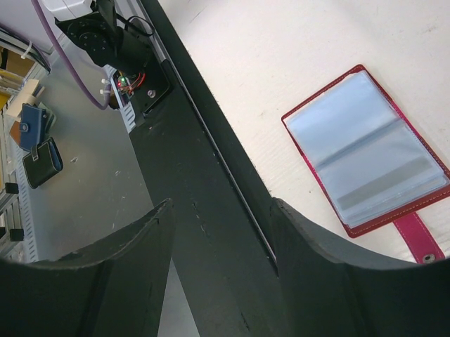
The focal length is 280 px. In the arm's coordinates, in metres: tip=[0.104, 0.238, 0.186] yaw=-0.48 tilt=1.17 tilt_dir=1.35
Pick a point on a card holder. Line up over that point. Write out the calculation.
Card holder: pixel (377, 171)
Where the gripper would land: (308, 217)
Offset right in the image ~ 0.071 m
Offset up in the image ~ 0.041 m
Image right, in the arm's axes = (cos(yaw), sin(yaw)) = (cos(-0.48), sin(-0.48)) = (0.887, -0.462)
Image up, in the arm's axes = (-sin(yaw), cos(yaw)) = (0.462, 0.887)
Move = offset right * image right + offset up * image up = 0.071 * (0.887, -0.462) + 0.041 * (0.462, 0.887) = (0.082, 0.004) m
Target = tip + move = (0.104, 0.238) + (0.082, 0.004) = (0.186, 0.242) m
Distance to move = sqrt(0.082**2 + 0.004**2) = 0.082 m
Lined up before the move (within 0.02 m)? 0.082 >= 0.02, so no
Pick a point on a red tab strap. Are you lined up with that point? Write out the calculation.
Red tab strap: pixel (425, 250)
Where the gripper would land: (308, 217)
Offset right in the image ~ 0.100 m
Offset up in the image ~ -0.031 m
Image right, in the arm's axes = (cos(yaw), sin(yaw)) = (cos(-0.48), sin(-0.48)) = (0.887, -0.462)
Image up, in the arm's axes = (-sin(yaw), cos(yaw)) = (0.462, 0.887)
Move = offset right * image right + offset up * image up = 0.100 * (0.887, -0.462) + (-0.031) * (0.462, 0.887) = (0.074, -0.074) m
Target = tip + move = (0.104, 0.238) + (0.074, -0.074) = (0.178, 0.164) m
Distance to move = sqrt(0.074**2 + (-0.074)**2) = 0.105 m
Lined up (within 0.02 m)? 0.105 >= 0.02, so no
